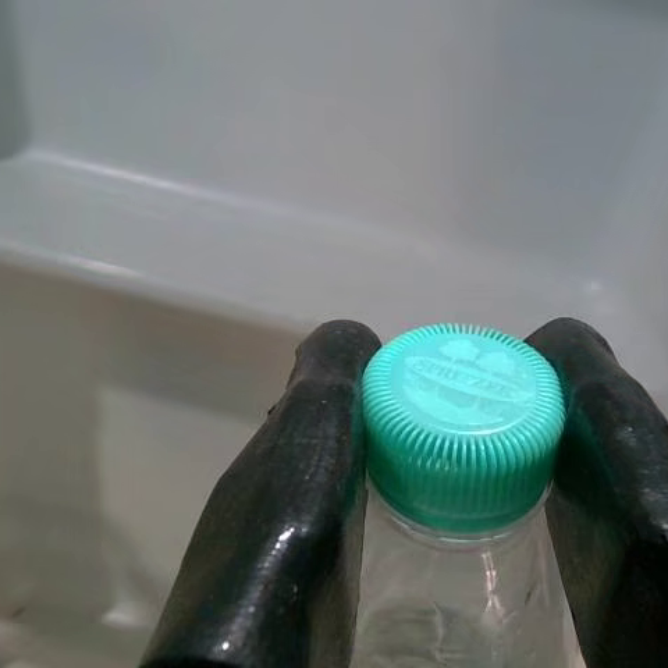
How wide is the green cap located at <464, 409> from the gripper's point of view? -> around 2.7 centimetres
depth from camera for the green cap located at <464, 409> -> around 7.7 centimetres
